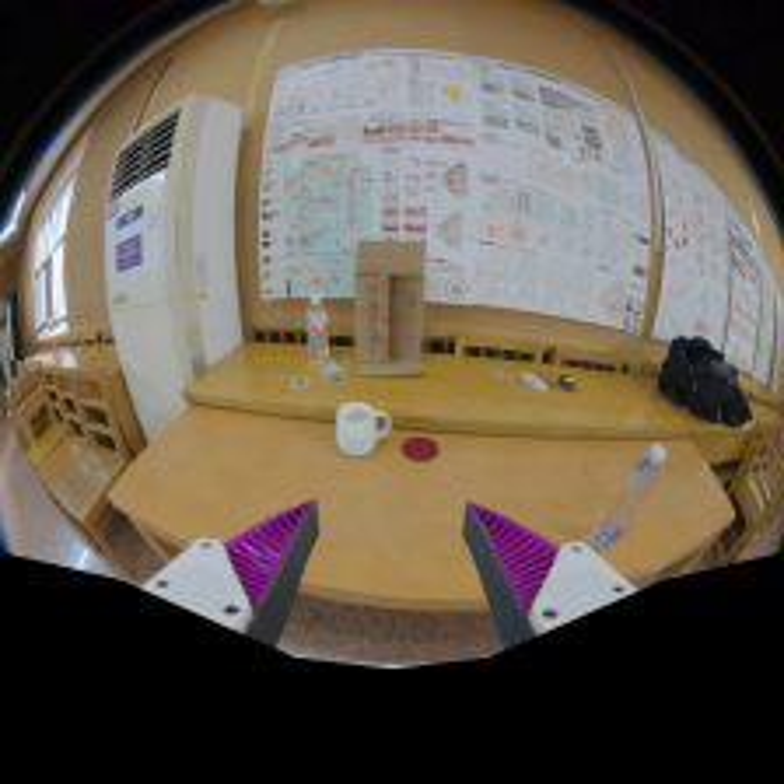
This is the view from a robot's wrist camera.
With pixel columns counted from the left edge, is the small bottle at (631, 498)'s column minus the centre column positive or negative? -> positive
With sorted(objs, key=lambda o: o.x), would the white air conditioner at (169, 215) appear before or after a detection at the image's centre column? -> before
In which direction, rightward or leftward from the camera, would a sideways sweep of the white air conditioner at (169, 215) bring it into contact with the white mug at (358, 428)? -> rightward
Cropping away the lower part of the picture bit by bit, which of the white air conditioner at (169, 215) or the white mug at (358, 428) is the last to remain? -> the white air conditioner
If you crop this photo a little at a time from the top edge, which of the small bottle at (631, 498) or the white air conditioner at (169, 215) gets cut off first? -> the white air conditioner
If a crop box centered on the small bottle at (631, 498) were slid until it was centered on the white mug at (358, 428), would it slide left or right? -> left
